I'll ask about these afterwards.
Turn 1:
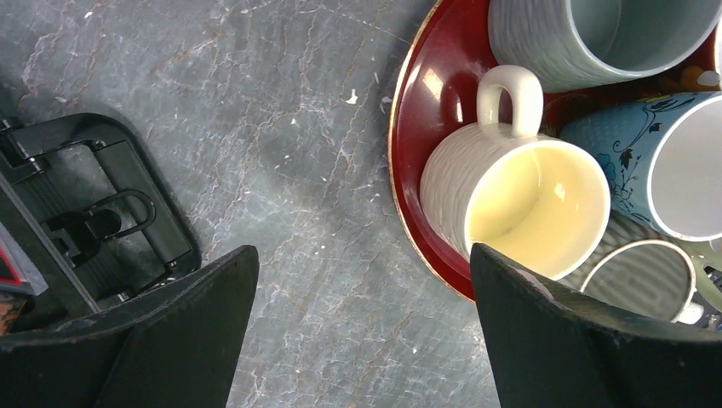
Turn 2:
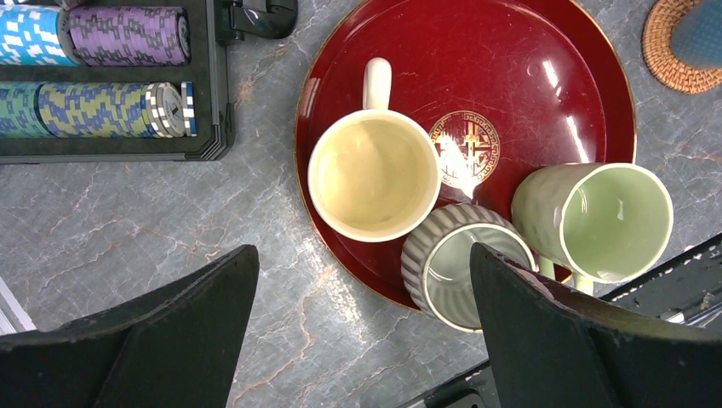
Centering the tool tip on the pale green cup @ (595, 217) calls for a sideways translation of 8.1 inches to the right.
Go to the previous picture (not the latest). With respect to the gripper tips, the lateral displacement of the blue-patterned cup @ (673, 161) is 7.3 inches to the right.
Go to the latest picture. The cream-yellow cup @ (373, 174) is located 7.3 inches from the end effector's fingertips.
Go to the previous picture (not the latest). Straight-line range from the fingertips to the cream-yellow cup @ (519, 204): 6.4 inches.
